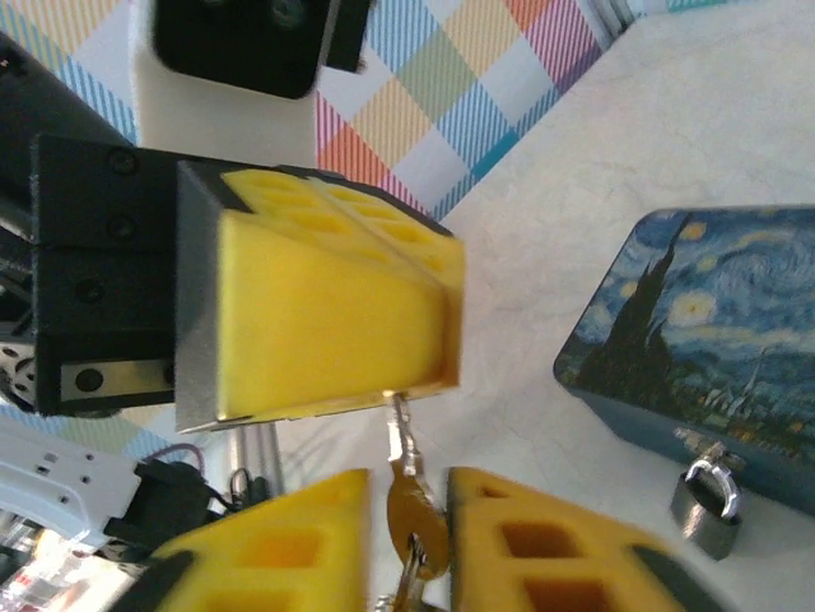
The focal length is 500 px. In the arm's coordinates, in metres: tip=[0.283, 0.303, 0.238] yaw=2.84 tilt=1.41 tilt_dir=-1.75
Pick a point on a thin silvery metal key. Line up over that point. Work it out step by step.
Thin silvery metal key: pixel (414, 515)
Where the gripper would land: (409, 496)
Error right in the image ~ 0.004 m
Error up in the image ~ -0.007 m
Image right, in the arm's axes = (cos(yaw), sin(yaw)) = (cos(2.84), sin(2.84)) = (-0.955, 0.297)
Image up, in the arm's axes = (-sin(yaw), cos(yaw)) = (-0.297, -0.955)
Move = error right * image right + error up * image up = 0.004 * (-0.955, 0.297) + (-0.007) * (-0.297, -0.955) = (-0.002, 0.008) m
Target = tip + move = (0.283, 0.303) + (-0.002, 0.008) = (0.281, 0.311) m
Length of the move = sqrt((-0.002)**2 + 0.008**2) = 0.008 m
Lined up before the move (within 0.02 m)? 0.008 < 0.02, so yes
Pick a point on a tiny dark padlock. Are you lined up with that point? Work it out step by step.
Tiny dark padlock: pixel (706, 496)
Where the gripper would land: (409, 496)
Error right in the image ~ 0.030 m
Error up in the image ~ 0.081 m
Image right, in the arm's axes = (cos(yaw), sin(yaw)) = (cos(2.84), sin(2.84)) = (-0.955, 0.297)
Image up, in the arm's axes = (-sin(yaw), cos(yaw)) = (-0.297, -0.955)
Move = error right * image right + error up * image up = 0.030 * (-0.955, 0.297) + 0.081 * (-0.297, -0.955) = (-0.053, -0.068) m
Target = tip + move = (0.283, 0.303) + (-0.053, -0.068) = (0.230, 0.235) m
Length of the move = sqrt((-0.053)**2 + (-0.068)**2) = 0.086 m
Lined up (within 0.02 m)? 0.086 >= 0.02, so no
